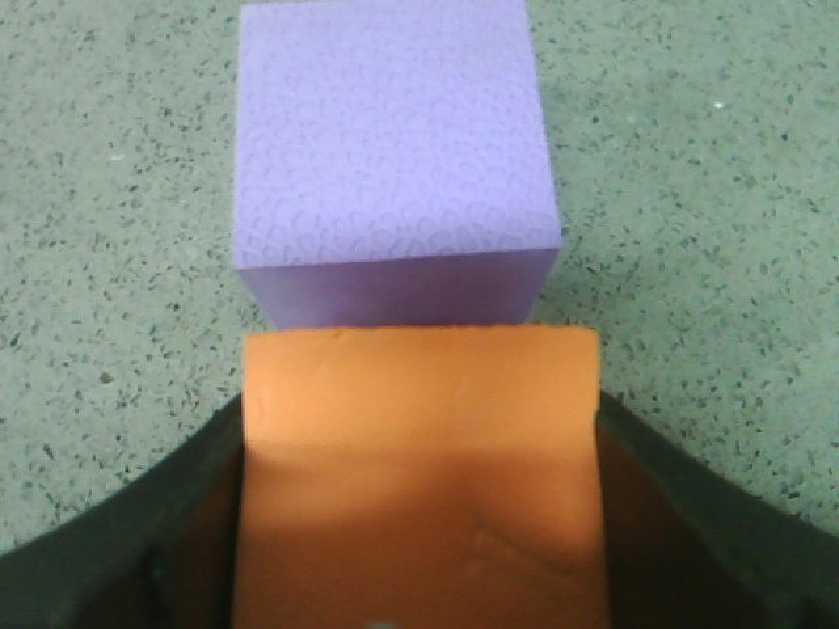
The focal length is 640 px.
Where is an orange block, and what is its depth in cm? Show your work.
Location: (421, 492)
Endpoints: (244, 476), (598, 476)
Apparent span = 598 - 244 = 354 px
True span ≈ 5.4 cm
Depth = focal length · true span / apparent span = 640 · 5.4 / 354 = 9.8 cm
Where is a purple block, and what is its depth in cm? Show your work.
Location: (397, 202)
Endpoints: (236, 166), (549, 159)
Apparent span = √((549 - 236)² + (166 - 159)²) = 313 px
True span ≈ 6.0 cm
Depth = focal length · true span / apparent span = 640 · 6.0 / 313 = 12.3 cm
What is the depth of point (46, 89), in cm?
20.3
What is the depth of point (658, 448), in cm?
9.2
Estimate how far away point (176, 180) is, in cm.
19.1
